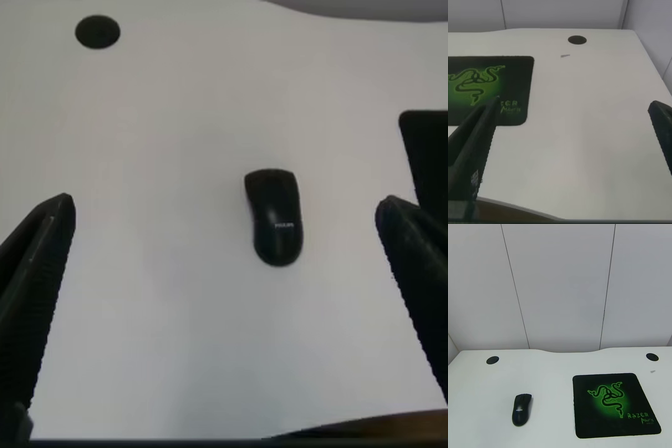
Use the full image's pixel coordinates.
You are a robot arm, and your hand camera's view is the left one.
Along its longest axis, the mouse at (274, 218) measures 11.0 cm.
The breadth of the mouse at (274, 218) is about 5.0 cm.
